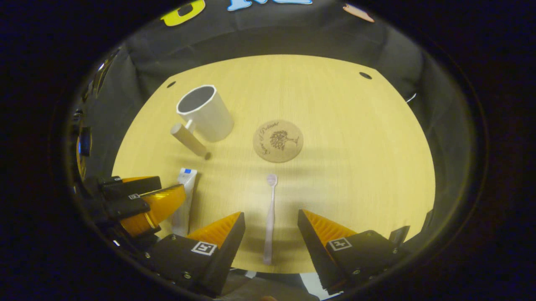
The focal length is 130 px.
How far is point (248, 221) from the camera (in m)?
0.166
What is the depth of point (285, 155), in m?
0.200
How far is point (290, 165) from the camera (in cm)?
19.5
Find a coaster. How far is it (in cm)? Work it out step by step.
Position in the image: (278, 138)
Edges: (253, 141), (302, 141)
Apparent size = 302 − 253 = 49 px
Physical size ≈ 7.9 cm
Distance from the camera = focal length × physical size ÷ apparent size = 130 × 7.9 ÷ 49 = 21.0 cm
